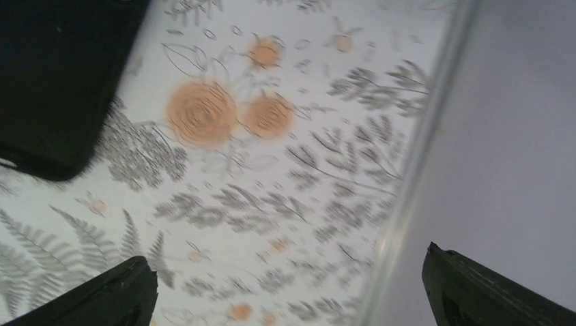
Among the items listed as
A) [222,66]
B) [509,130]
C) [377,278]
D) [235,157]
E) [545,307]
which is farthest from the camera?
[377,278]

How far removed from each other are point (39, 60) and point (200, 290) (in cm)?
18.1

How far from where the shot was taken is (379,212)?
0.23 meters

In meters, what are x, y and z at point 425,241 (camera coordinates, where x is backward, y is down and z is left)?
(-0.238, 0.064, -0.113)

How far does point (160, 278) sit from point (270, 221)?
93mm

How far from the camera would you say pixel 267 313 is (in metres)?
0.24

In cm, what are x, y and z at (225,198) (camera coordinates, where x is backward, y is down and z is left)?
(-20.3, 2.4, 4.3)

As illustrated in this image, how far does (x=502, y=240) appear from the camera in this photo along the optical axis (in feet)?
0.85

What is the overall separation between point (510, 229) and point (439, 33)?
186mm

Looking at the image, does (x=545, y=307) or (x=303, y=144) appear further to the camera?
(x=303, y=144)

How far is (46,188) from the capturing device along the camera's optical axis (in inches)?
7.14

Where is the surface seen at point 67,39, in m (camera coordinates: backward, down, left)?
(-0.154, -0.065, 0.116)

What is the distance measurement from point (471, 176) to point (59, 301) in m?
0.25

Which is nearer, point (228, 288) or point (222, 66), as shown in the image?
point (222, 66)

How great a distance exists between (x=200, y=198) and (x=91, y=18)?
0.12 metres

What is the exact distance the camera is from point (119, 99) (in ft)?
0.56

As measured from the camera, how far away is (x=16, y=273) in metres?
0.20

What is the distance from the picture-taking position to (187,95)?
0.18m

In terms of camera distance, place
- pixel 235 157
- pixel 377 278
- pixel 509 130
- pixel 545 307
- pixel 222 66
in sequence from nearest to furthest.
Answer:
pixel 545 307 < pixel 222 66 < pixel 235 157 < pixel 509 130 < pixel 377 278

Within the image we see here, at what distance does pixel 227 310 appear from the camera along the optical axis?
0.778ft

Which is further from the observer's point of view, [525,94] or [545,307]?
[525,94]

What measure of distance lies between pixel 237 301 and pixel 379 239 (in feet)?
0.41

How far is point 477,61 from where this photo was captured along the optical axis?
0.20 meters
